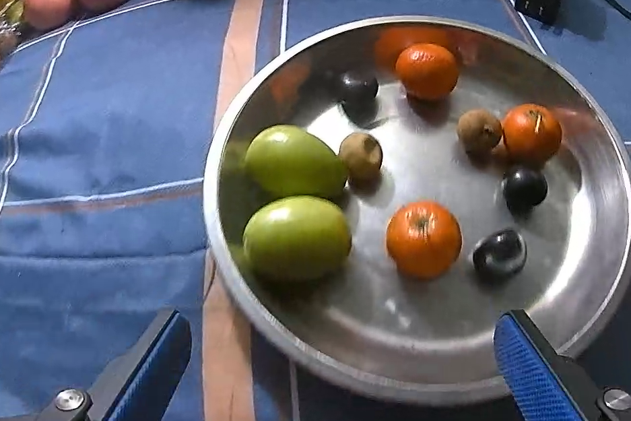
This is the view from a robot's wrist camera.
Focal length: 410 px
Q1. From where this photo was taken, how far away is the small brown fruit seen at <478, 132>, in centimetres?
A1. 22.4 cm

Q2. To pick up the small brown fruit seen at <478, 132>, how wide is it across, in centimetres?
A2. 2.7 cm

Q3. What's the depth to the orange seen at <424, 238>, in centimetres?
A3. 18.3 cm

Q4. width of the orange seen at <424, 238>, in centimetres?
A4. 3.6 cm

Q5. Distance of the big metal bowl seen at <605, 170> from the lens, in centimetres?
A5. 20.4 cm

